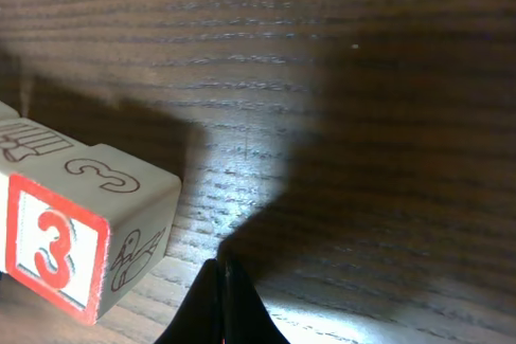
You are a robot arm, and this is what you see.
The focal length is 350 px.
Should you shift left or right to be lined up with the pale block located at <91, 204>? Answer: left
